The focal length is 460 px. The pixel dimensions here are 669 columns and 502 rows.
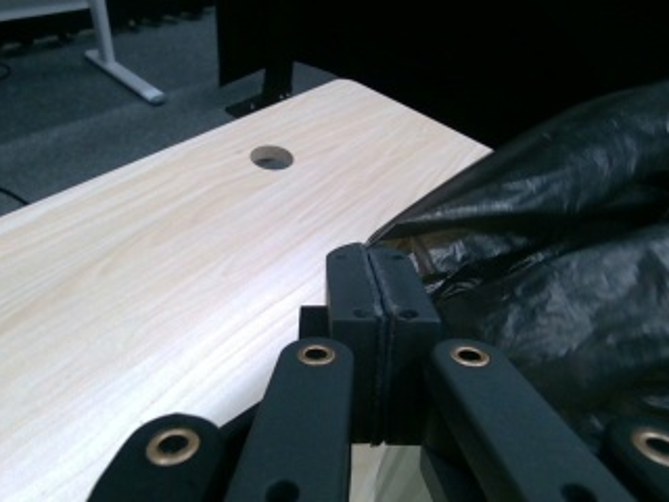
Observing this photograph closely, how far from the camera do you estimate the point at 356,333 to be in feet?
0.269

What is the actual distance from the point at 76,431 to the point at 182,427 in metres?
0.276

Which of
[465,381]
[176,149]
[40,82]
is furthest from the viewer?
[40,82]

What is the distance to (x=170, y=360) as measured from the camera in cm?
32.4

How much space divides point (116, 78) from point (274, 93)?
2.303ft

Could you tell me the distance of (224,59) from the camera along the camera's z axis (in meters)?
1.588

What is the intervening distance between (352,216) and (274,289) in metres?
0.128

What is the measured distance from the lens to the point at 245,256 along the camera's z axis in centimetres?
40.6

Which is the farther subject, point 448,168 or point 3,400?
point 448,168

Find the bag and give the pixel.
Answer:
(613, 262)

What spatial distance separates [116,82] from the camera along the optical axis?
6.179ft

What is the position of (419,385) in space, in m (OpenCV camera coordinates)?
(0.015, 0.024, 0.081)

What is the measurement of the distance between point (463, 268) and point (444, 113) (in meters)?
1.488

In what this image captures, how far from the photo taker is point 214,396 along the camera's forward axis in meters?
0.310

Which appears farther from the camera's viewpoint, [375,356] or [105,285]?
[105,285]

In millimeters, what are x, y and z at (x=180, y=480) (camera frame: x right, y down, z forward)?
(-18, 26, 52)

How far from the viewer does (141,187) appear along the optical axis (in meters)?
0.449

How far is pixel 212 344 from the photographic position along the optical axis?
0.338 m
